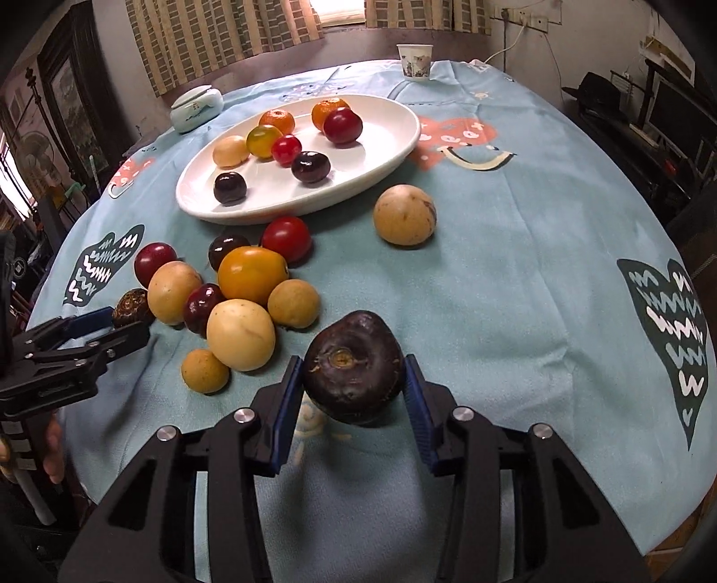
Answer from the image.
Q: Could you estimate how far the spot at pixel (x=226, y=351) is from the camera? (in m)
A: 0.122m.
Q: Could you estimate how far the spot at pixel (x=322, y=73) is from the camera? (in m)
A: 0.520m.
Q: Could you estimate how far the spot at pixel (x=149, y=363) is from the camera? (in m)
A: 0.150m.
Q: Could you estimate how far the spot at pixel (x=435, y=74) is from the camera? (in m)
A: 0.437m.
Q: Could you estimate how far the spot at pixel (x=373, y=190) is from the camera? (in m)
A: 0.214m.
Q: Could you estimate how far the spot at pixel (x=350, y=140) is from the camera? (in m)
A: 0.246m.
Q: Where along the depth axis is the spot at pixel (x=401, y=454), counting from the camera? (in m)
A: 0.106m.
Q: Next, the distance between the spot at pixel (x=350, y=140) and the spot at pixel (x=149, y=363). (in m)
A: 0.264m.
